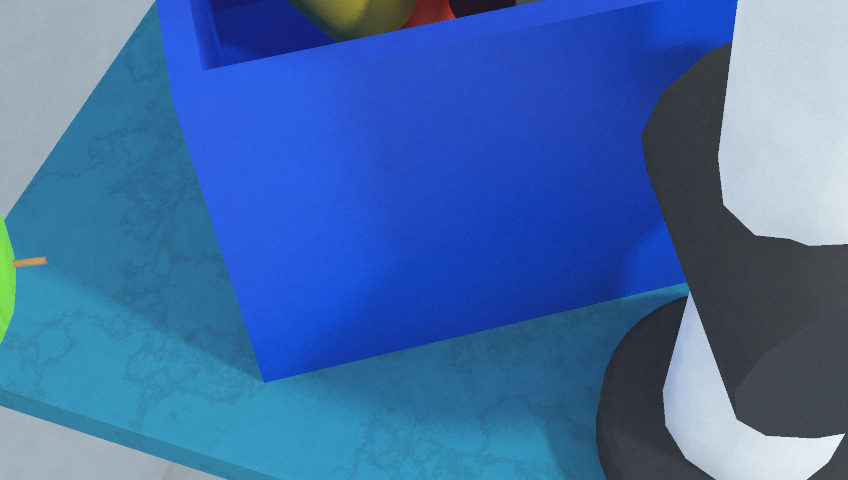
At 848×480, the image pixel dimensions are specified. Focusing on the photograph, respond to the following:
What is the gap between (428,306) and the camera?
58.7 cm

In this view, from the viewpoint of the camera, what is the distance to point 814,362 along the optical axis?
384mm

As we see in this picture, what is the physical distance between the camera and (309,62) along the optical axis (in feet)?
1.436

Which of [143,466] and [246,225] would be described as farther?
[143,466]

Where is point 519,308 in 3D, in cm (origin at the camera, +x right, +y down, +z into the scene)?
(5.1, 3.7, 61.1)

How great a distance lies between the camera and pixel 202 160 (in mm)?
458

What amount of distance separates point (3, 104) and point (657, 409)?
702mm

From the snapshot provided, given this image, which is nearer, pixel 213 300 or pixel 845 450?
pixel 845 450

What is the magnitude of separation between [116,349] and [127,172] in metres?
0.125

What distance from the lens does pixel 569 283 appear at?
604 millimetres

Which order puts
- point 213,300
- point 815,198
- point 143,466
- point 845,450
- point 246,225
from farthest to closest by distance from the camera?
point 143,466 → point 213,300 → point 845,450 → point 246,225 → point 815,198

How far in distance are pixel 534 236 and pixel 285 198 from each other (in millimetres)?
134

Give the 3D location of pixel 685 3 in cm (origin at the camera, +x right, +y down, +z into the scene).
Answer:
(10.4, -9.4, 45.5)

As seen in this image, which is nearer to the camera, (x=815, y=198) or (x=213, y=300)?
(x=815, y=198)

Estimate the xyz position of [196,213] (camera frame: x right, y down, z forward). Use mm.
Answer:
(-134, -16, 675)

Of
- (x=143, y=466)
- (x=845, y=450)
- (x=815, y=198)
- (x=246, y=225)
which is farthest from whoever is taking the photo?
(x=143, y=466)

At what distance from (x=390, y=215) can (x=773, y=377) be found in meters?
0.195

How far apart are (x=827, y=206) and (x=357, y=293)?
0.866ft

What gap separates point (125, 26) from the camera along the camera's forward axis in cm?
118.1

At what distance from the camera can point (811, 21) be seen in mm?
301

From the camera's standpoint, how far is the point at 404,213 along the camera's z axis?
519 millimetres

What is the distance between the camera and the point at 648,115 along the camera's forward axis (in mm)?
506

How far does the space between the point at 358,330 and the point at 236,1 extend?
0.948 feet
